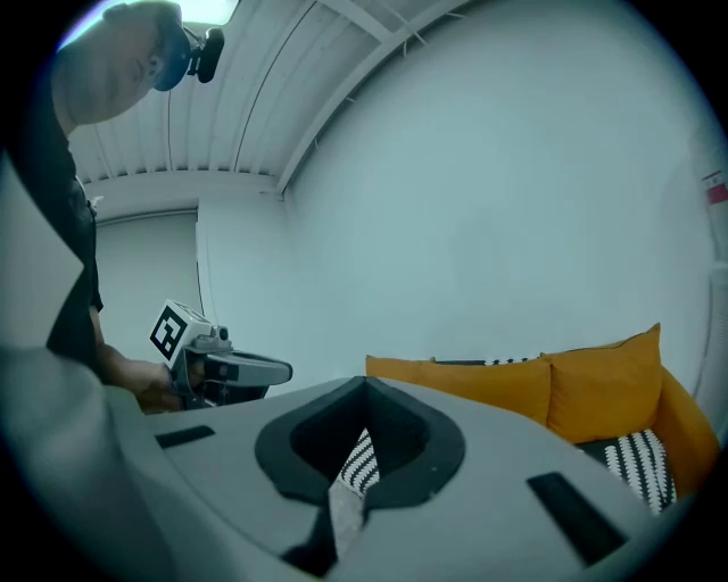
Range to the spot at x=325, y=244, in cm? Its depth is about 152.1 cm.
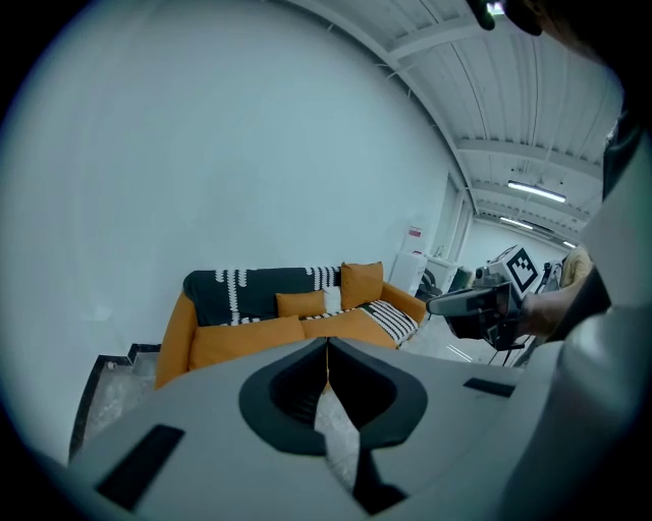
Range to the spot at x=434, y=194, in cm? Its depth is about 194.4 cm.
